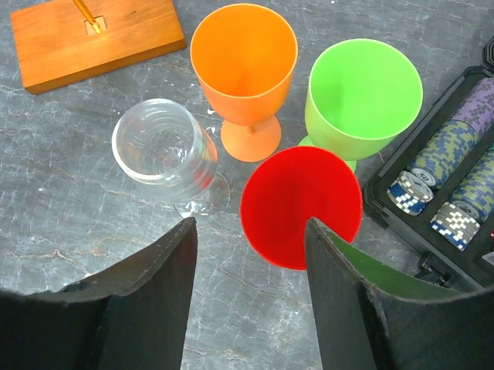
### Sweeping sideways from the photo's centre, which direction gets you to the green cup at pixel column 365, row 90 before you hit the edge, right or left?
a. left
b. right
b

### To get the green cup at pixel column 365, row 90 out of the picture by the shortest sideways route, do I slide it left or right?
a. left
b. right
b

